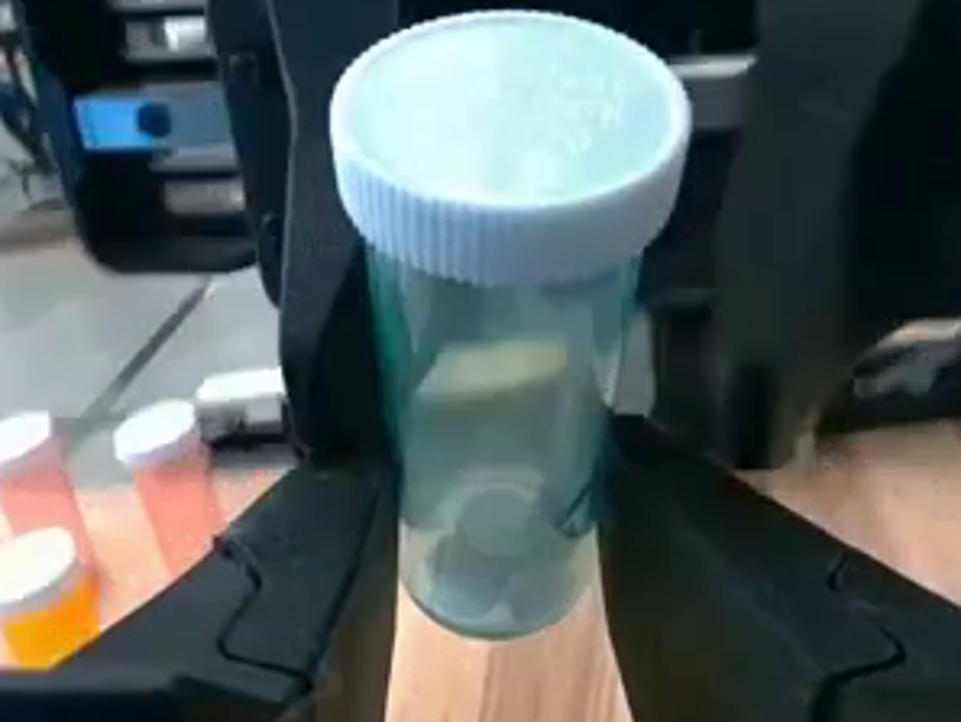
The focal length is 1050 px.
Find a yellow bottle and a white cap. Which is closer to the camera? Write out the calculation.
Yellow bottle: pixel (33, 581), depth ≈ 26.9 cm
White cap: pixel (509, 111), depth ≈ 8.0 cm
Compare the depths: 8.0 < 26.9
Answer: white cap
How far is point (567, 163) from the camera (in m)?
0.075
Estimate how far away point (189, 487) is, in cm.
34.2
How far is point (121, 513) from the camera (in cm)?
41.3
